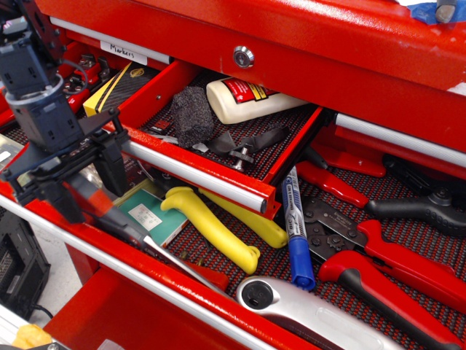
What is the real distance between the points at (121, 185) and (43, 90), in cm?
10.2
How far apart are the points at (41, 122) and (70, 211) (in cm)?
7.3
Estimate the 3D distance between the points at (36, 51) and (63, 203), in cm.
11.2
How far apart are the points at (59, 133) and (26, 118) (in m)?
0.024
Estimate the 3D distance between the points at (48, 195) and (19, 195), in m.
0.020
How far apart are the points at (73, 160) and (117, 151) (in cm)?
3.4
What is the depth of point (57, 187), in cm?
32.9
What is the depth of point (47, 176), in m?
0.327
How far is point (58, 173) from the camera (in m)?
0.337
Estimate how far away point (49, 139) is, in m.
0.317
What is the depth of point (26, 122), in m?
0.323
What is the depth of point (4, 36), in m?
0.304
